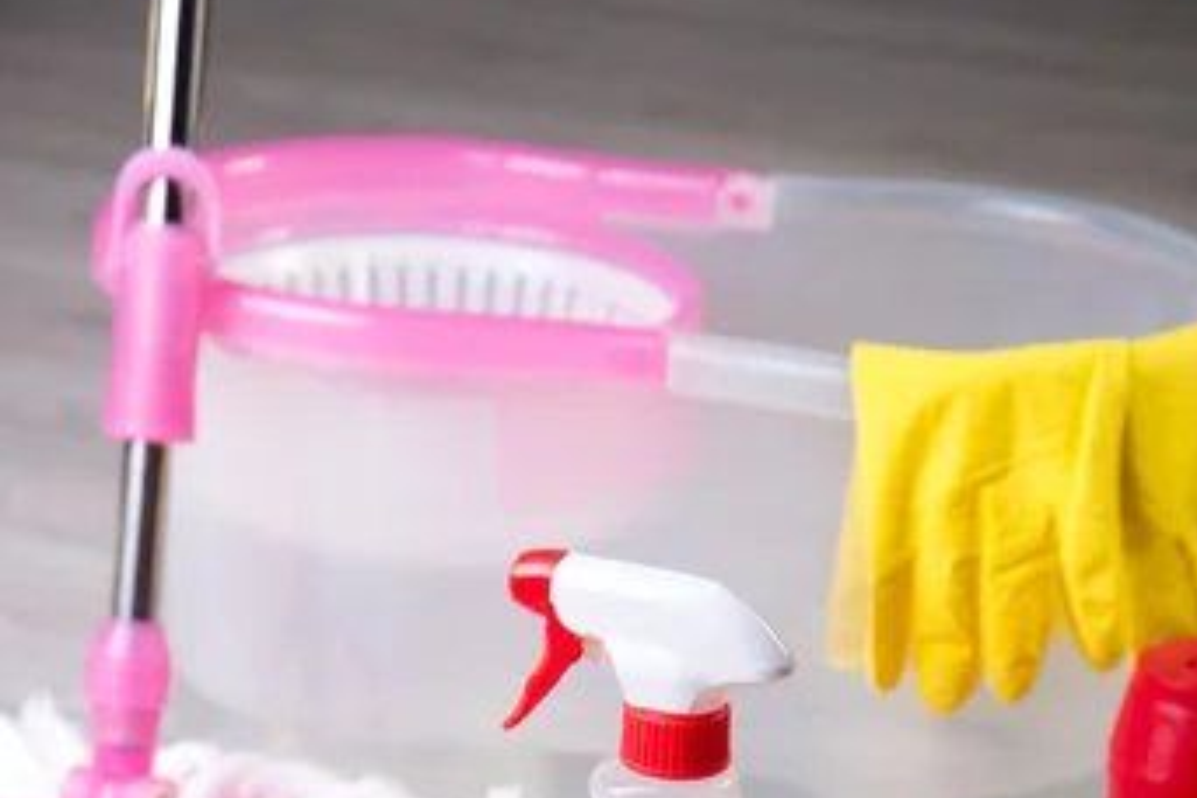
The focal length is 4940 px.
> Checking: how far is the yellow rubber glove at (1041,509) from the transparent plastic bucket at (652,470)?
0.16 metres
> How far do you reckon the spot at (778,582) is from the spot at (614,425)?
0.08 metres
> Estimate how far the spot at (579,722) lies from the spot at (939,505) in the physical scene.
0.22 metres
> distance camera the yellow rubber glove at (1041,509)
1.69 metres
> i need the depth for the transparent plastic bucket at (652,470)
1.78 metres
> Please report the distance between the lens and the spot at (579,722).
1.86 metres
